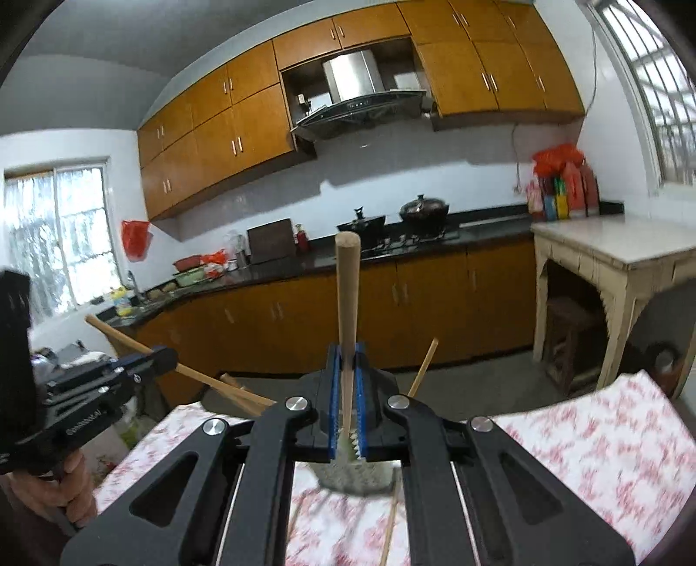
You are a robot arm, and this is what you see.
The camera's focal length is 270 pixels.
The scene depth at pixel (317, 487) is 1.2 feet.
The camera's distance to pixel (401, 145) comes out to 5.6 feet.
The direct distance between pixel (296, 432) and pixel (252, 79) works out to 6.8 feet.
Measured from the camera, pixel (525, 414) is 1.2 feet away.
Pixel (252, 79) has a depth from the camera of 4.6 feet.
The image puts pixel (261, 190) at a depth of 6.7 feet.
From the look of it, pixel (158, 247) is 6.9 feet from the camera.
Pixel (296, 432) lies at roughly 0.2 feet from the camera.
